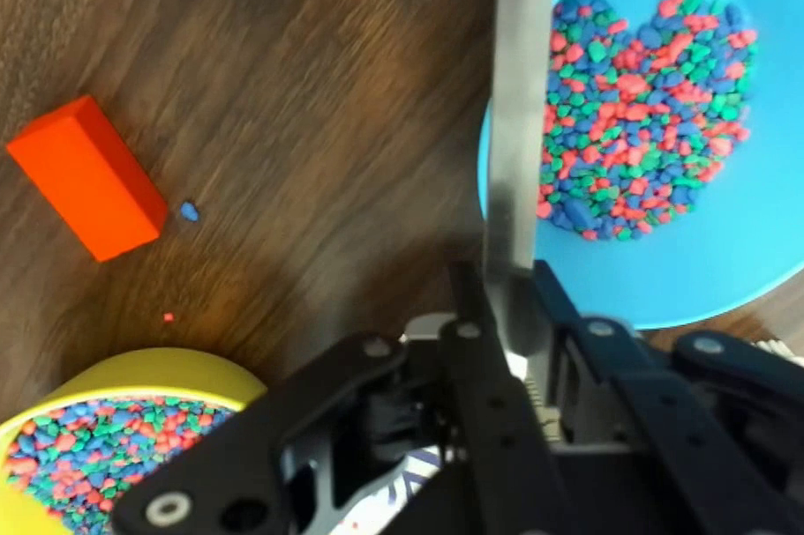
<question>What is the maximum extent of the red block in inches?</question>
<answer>2.4 inches</answer>
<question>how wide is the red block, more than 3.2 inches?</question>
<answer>no</answer>
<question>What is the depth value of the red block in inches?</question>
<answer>9.9 inches</answer>
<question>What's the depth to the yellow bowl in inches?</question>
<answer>10.7 inches</answer>
